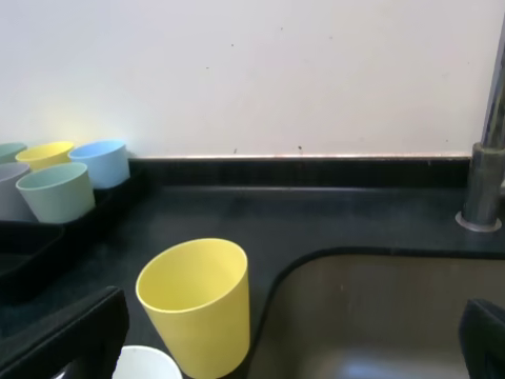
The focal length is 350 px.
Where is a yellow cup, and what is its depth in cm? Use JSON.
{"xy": [192, 288], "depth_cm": 26.8}
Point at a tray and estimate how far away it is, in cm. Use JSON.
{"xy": [15, 251], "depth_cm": 41.4}
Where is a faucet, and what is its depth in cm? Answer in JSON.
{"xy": [496, 180], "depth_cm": 35.6}
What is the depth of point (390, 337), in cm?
31.7
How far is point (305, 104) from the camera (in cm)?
45.7
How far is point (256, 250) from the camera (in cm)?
38.7
